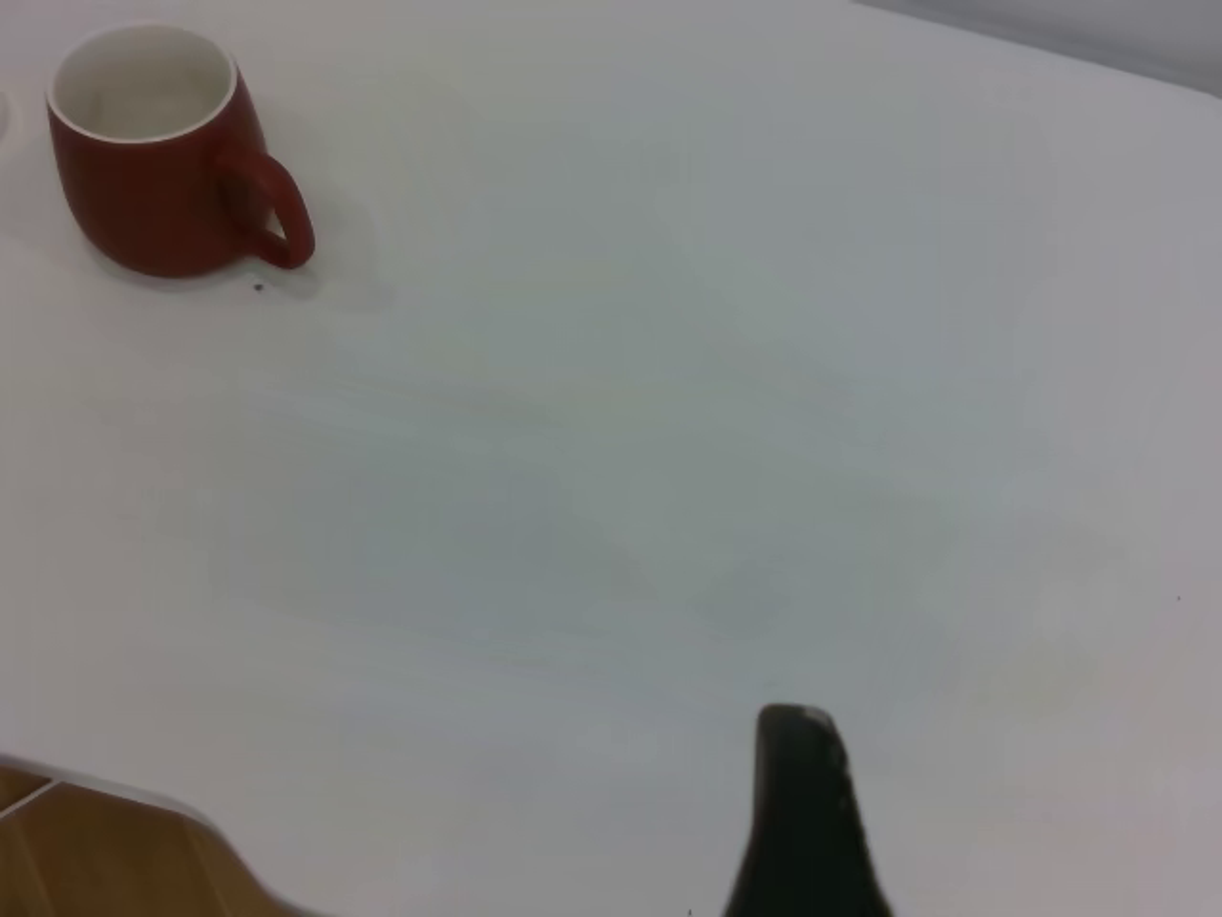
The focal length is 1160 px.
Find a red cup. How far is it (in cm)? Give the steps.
Pixel: (142, 161)
Edge pixels: (71, 212), (258, 121)
Span in pixels = √((258 − 71)² + (212 − 121)²) = 208 px
Actual span ≈ 9.5 cm
Distance = focal length × actual span / span in pixels = 1160 × 9.5 / 208 = 53.0 cm
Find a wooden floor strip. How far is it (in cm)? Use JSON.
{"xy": [98, 858], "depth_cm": 118.8}
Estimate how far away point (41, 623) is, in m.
0.475
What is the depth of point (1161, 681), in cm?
50.5
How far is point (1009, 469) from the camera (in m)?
0.555
